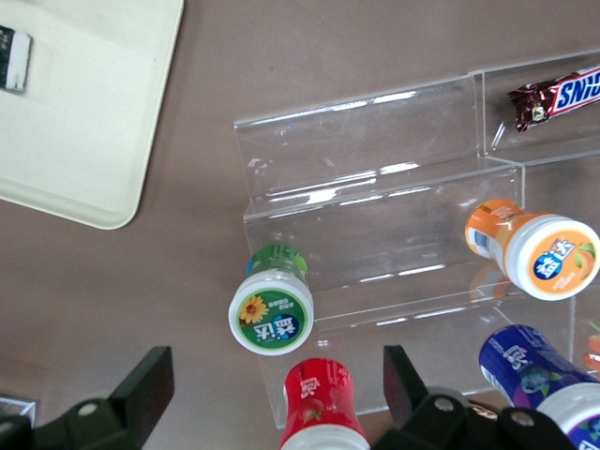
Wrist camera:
Q: Which side of the blue bottle at (544, 384) is the inner side, facing the red gum bottle at (321, 403), in the image, left or right?
A: Left
Q: Suppose the blue bottle at (544, 384) stays put and the red gum bottle at (321, 403) is blown toward it. Would the red gum bottle at (321, 403) drift to the right in the photo?
A: Yes
